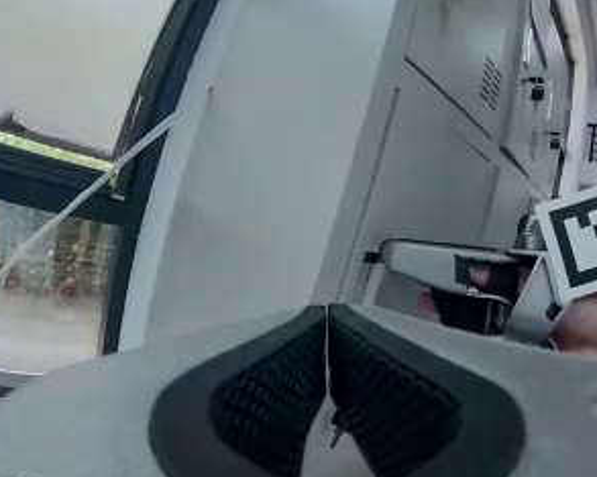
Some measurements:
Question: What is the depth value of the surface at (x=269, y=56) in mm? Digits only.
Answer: 374

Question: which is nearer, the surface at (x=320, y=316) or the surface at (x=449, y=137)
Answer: surface at (x=320, y=316)

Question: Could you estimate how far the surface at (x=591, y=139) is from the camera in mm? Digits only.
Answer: 3946

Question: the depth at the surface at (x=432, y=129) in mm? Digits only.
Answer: 289

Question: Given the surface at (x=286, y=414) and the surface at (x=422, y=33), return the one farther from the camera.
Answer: surface at (x=422, y=33)

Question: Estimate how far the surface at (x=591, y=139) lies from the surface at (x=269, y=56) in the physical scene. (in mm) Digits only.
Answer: 6556

